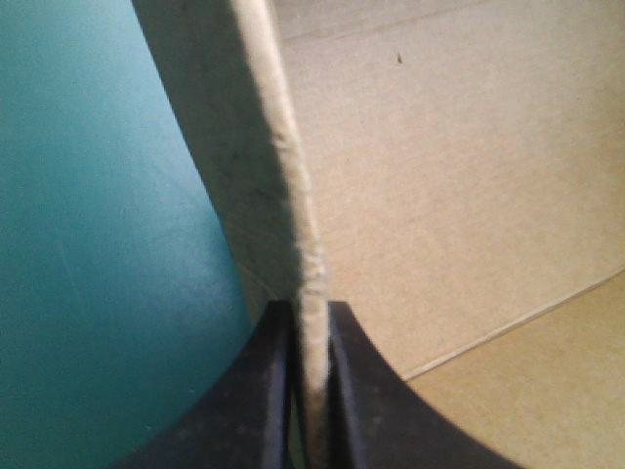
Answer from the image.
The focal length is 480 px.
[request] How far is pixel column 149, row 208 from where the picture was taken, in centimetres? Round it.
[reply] approx. 30cm
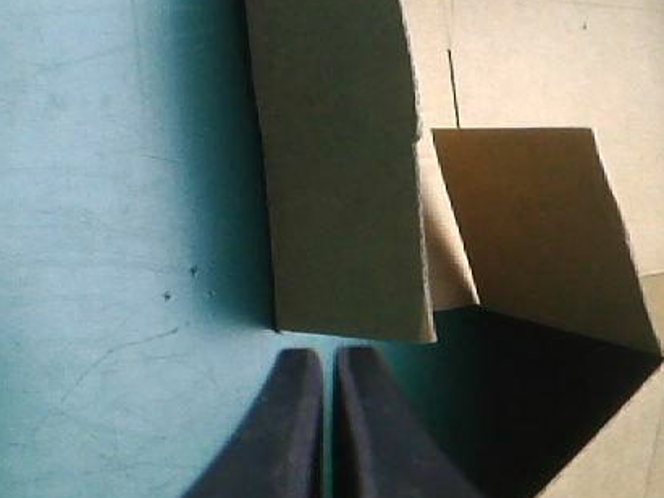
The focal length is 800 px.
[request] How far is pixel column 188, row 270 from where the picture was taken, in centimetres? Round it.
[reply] approx. 30cm
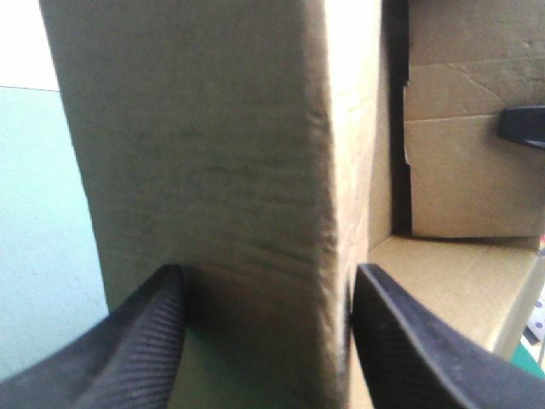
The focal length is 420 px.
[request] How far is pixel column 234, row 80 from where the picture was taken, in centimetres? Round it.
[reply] approx. 9cm
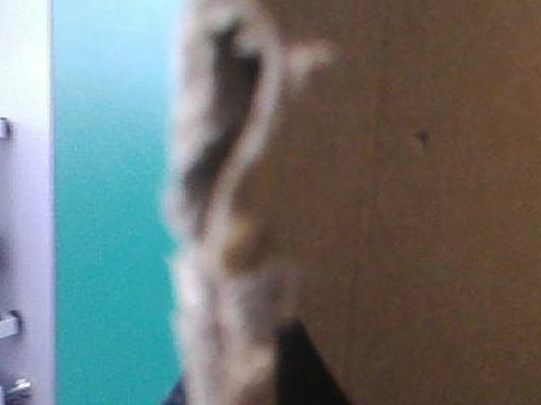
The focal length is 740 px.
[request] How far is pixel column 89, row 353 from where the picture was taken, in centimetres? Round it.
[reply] approx. 51cm
